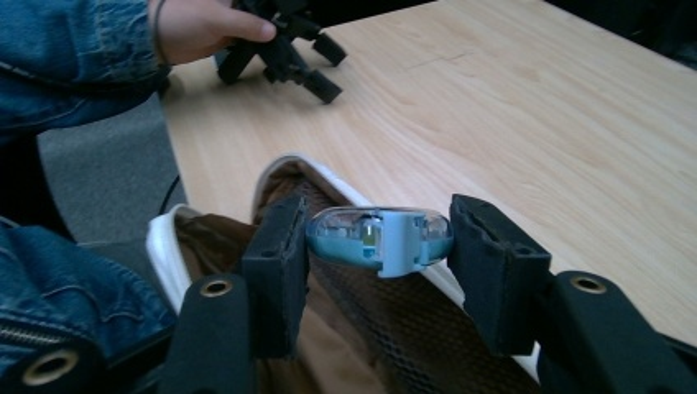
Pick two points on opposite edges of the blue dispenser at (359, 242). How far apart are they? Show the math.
Real span: about 3.6 cm
Edges: (309, 242), (452, 242)
Span in pixels = 452 - 309 = 143 px
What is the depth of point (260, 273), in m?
0.069
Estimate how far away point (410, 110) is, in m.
0.396
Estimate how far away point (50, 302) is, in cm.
19.3
